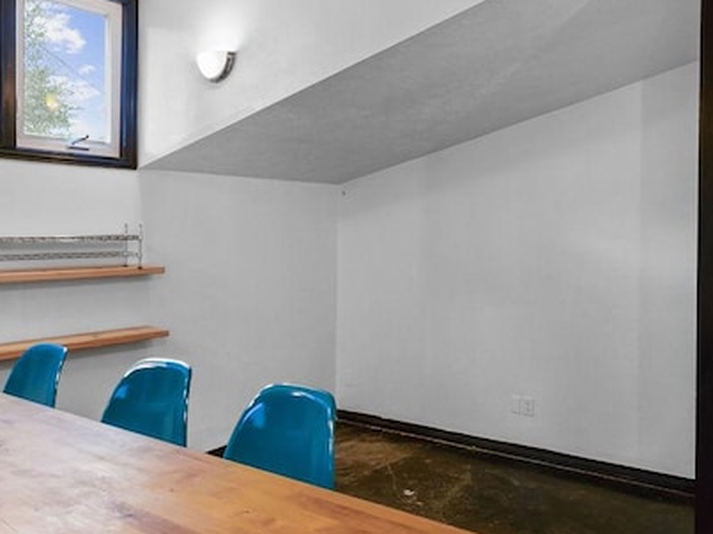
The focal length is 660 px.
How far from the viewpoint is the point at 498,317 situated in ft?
13.9

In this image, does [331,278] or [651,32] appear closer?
[651,32]

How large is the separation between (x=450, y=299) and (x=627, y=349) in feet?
3.98

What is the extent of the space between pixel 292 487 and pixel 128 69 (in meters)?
3.11

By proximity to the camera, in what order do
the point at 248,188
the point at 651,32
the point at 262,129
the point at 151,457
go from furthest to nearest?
the point at 248,188 → the point at 262,129 → the point at 651,32 → the point at 151,457

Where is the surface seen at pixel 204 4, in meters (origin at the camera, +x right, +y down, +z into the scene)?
(-0.83, -1.44, 3.60)

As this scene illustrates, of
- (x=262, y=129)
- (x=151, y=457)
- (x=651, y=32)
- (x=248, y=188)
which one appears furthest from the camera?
(x=248, y=188)

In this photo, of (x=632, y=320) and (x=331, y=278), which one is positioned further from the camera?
(x=331, y=278)

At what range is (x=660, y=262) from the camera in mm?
3590

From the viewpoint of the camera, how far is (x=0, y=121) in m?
3.27

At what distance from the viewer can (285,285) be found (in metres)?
4.65

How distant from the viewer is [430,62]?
10.0 feet

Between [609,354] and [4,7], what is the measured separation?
3.68m

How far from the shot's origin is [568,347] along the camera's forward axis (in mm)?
3936

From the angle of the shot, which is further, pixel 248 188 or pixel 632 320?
pixel 248 188

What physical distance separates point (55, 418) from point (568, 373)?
290cm

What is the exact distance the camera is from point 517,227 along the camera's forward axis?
4137 mm

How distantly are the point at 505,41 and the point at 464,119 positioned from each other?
0.96m

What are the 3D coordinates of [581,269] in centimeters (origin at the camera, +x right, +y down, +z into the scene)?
(136, 2, 388)

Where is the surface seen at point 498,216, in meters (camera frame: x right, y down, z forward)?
(0.92, -0.33, 4.22)

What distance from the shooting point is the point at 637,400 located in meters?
3.68

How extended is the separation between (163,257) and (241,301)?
646 millimetres

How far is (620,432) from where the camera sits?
3.74 m
